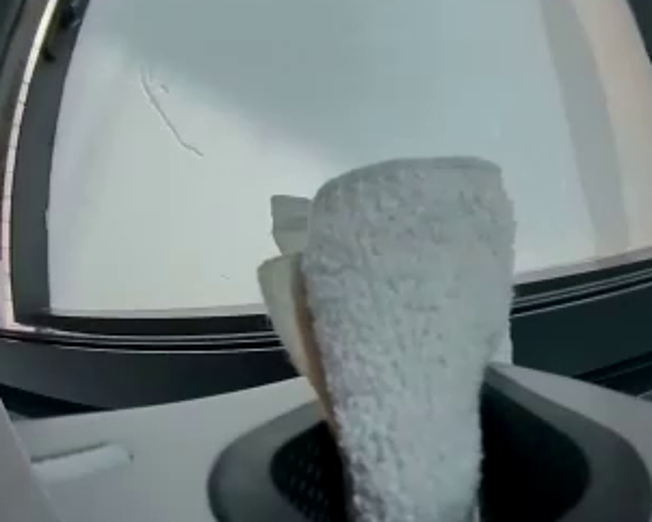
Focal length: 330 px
Query: what depth is the cloth at pixel <397, 354> at
Result: 7.6 cm
Query: the depth at the spot at <527, 72>?
Result: 18.4 cm
Query: How far away does the spot at <154, 76> sit from the point where this was shot?
Result: 28.8 cm
Query: Which is more close to camera, the spot at <219, 98> or the spot at <458, 44>?
Result: The spot at <458, 44>
Query: Range to the spot at <326, 11>?
Result: 23.3 cm
Query: How much distance separates the camera from the spot at <458, 72>?
Result: 20.1 cm
